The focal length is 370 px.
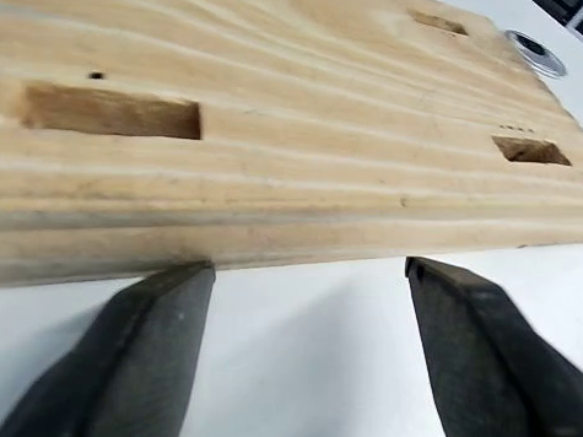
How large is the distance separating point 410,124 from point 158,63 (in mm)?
85

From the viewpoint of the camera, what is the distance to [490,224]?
0.453 ft

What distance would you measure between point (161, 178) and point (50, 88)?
35 mm

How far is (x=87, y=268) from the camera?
9.5 centimetres

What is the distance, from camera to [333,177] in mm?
104

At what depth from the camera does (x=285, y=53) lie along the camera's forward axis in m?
0.133

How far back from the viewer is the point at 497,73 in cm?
19.8

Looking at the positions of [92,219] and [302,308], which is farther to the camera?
[302,308]

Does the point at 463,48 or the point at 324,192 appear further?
the point at 463,48

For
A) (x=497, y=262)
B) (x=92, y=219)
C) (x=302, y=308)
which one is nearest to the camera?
(x=92, y=219)

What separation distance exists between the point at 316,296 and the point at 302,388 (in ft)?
0.091

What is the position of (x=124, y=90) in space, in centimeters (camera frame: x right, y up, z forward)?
(-4.1, 3.2, 9.6)

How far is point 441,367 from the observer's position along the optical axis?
0.076m

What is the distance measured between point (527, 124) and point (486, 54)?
0.062 metres

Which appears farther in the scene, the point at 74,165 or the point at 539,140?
the point at 539,140

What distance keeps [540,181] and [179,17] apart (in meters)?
0.146

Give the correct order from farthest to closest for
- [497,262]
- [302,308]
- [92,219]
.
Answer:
[497,262] → [302,308] → [92,219]

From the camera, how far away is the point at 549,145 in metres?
0.168

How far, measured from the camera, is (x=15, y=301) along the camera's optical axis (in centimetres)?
9.4

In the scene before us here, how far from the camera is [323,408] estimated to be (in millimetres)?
101

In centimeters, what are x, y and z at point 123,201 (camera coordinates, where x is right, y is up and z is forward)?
(-3.4, 0.3, 8.0)

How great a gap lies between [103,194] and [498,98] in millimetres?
181

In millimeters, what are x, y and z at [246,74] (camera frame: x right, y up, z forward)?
(-14, 45, 118)
